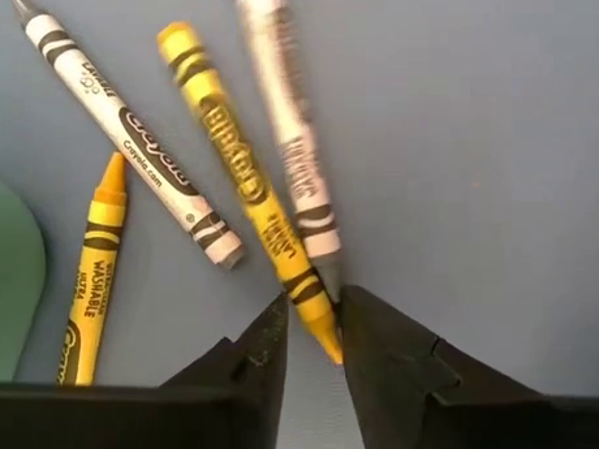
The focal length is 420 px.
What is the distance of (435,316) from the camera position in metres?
0.11

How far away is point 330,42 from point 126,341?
0.09 meters

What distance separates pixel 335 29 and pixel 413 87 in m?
0.02

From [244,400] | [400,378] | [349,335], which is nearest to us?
[244,400]

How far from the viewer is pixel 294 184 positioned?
103 mm

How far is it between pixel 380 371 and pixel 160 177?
6.6 centimetres

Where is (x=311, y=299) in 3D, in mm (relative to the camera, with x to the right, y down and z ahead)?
(3, 18, 102)

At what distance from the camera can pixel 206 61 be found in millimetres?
102

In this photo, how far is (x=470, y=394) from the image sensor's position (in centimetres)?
5.7

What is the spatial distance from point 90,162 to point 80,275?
0.098ft

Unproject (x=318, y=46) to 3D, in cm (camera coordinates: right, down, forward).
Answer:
(0.4, -4.4, 10.6)

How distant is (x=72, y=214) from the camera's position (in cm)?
10.8

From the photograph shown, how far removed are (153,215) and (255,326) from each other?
4.7cm

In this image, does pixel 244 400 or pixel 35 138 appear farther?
pixel 35 138

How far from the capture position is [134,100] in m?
0.11

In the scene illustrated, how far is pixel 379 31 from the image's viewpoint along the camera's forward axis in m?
0.11

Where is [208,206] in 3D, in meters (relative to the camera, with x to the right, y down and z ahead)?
(-0.023, -0.004, 0.103)

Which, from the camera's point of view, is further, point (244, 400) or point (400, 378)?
point (400, 378)

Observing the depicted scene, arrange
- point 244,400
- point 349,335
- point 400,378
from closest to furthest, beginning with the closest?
point 244,400 < point 400,378 < point 349,335

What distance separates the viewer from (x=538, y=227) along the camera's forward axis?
107 millimetres

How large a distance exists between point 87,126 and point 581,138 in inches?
4.84

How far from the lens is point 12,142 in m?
0.11
